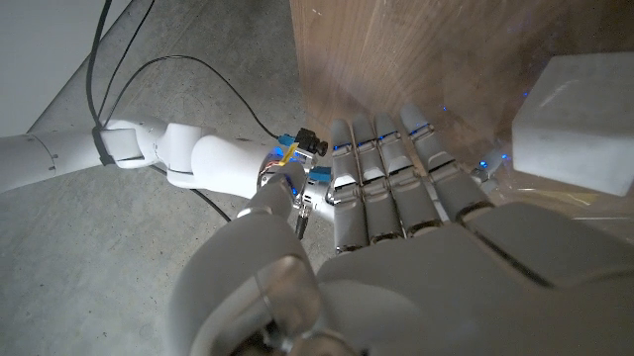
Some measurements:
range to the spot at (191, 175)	28.6 cm
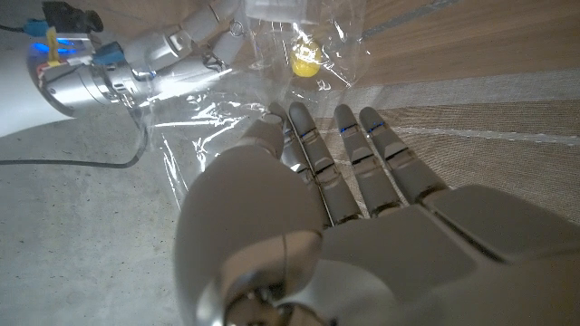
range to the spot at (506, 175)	33.5 cm
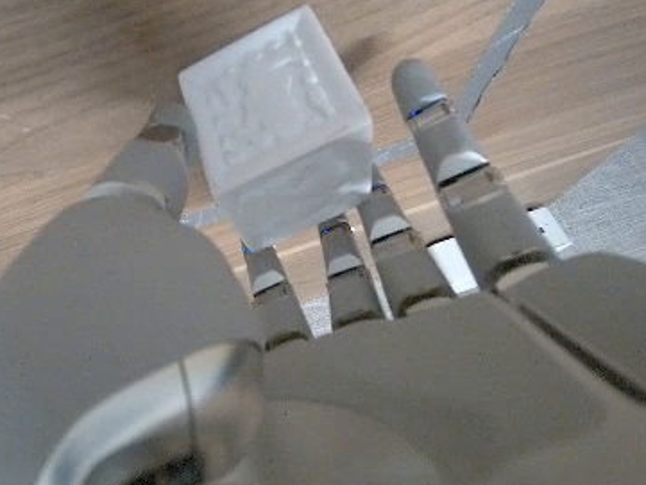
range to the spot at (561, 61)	24.1 cm
